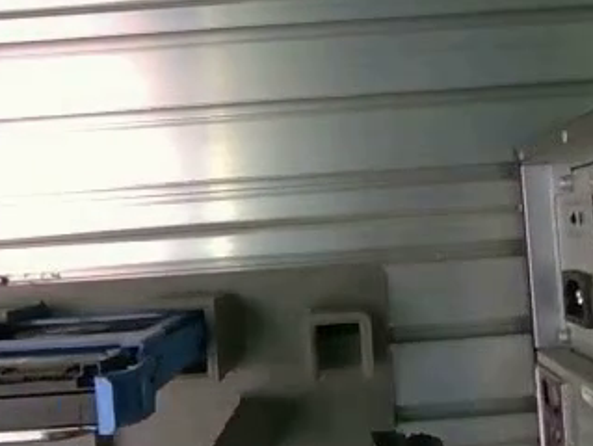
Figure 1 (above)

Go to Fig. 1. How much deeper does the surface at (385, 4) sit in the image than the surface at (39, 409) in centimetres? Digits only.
14.9
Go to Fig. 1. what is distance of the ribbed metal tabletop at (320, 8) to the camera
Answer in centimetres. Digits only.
37.7
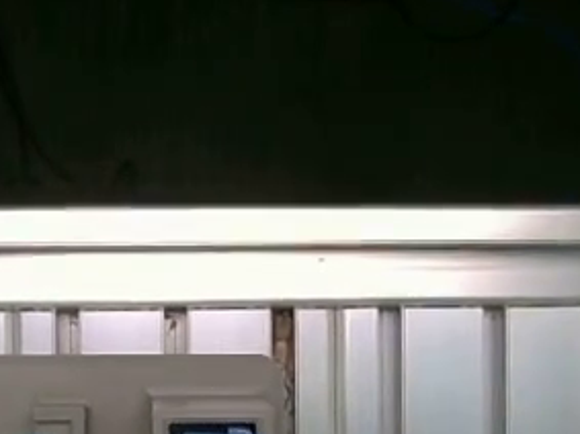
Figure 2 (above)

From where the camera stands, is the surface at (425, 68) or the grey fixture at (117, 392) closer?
grey fixture at (117, 392)
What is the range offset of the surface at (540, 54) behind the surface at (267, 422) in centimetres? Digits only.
96.3
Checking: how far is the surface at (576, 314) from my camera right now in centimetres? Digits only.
31.9
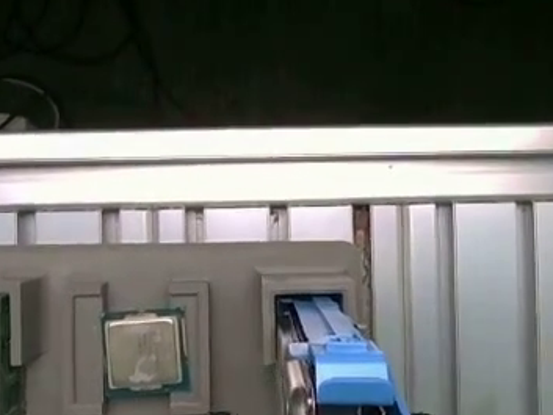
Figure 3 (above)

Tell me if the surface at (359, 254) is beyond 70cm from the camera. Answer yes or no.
no
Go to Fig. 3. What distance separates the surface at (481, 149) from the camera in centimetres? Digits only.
29.9
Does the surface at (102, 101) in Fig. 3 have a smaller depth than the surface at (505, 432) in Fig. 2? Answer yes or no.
no
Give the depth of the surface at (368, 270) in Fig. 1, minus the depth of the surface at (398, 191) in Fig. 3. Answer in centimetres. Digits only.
7.2
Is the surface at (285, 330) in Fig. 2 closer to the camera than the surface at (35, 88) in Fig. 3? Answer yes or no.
yes
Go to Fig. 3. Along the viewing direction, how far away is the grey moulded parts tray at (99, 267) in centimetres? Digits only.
28.5
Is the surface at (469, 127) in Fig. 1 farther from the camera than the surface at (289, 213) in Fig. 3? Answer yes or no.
yes
